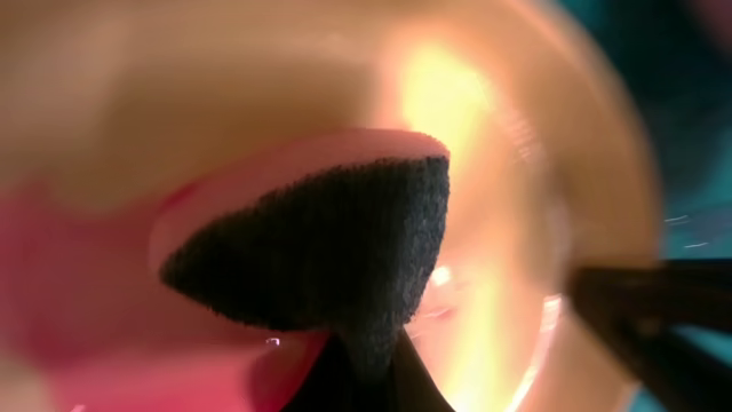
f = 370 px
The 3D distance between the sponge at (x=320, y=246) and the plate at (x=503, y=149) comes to 59 mm.
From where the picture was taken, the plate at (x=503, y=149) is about 98 mm away.
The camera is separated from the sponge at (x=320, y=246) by 67 mm.
